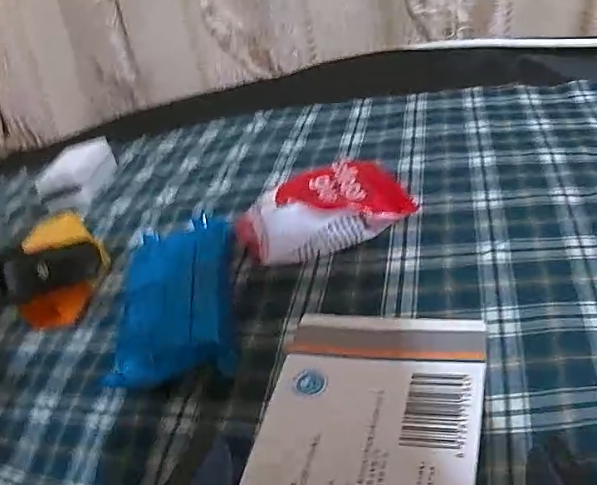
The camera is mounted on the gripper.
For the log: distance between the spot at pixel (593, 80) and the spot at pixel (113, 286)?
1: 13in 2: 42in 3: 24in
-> 1
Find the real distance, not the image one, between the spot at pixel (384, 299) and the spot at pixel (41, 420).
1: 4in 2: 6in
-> 2
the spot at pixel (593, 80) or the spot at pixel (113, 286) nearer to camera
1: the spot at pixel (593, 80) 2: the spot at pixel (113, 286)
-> 2
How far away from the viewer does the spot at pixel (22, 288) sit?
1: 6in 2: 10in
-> 1
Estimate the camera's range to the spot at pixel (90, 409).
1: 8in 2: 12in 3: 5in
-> 1
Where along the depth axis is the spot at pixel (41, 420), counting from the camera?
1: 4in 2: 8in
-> 2
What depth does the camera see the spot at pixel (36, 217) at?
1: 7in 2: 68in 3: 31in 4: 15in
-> 4
